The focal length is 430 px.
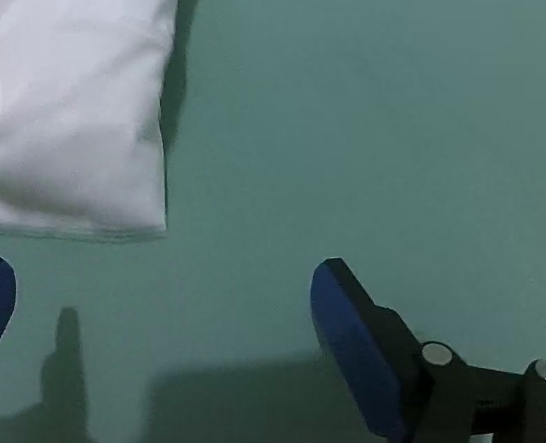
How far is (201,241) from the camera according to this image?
14.1 cm

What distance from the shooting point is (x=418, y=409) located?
7.4 centimetres

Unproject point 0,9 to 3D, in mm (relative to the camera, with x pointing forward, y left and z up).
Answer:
(139, 113, 89)

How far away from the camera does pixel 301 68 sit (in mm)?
158

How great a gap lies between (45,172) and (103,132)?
2.5 cm

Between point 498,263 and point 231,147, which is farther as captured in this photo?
point 231,147

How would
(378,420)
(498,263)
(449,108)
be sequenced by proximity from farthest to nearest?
(449,108)
(498,263)
(378,420)

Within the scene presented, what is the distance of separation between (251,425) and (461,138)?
0.366 feet

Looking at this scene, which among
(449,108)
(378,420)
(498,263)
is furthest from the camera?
(449,108)

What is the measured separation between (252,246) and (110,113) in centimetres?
6.5

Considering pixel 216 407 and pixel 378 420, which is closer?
pixel 378 420

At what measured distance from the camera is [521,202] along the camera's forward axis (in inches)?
4.93

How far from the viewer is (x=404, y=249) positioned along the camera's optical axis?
12.8cm

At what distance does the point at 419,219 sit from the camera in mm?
131

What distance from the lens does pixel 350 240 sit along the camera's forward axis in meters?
0.133

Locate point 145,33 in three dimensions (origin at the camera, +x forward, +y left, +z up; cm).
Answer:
(14.2, 4.5, 6.9)

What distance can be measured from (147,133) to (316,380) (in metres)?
0.099

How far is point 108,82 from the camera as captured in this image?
0.441 ft

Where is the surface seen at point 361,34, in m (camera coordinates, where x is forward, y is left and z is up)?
(0.159, -0.039, 0.072)

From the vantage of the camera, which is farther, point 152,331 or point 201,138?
point 201,138

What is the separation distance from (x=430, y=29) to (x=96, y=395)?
0.182 metres

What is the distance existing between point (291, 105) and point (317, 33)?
0.036m

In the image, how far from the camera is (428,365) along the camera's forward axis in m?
0.081
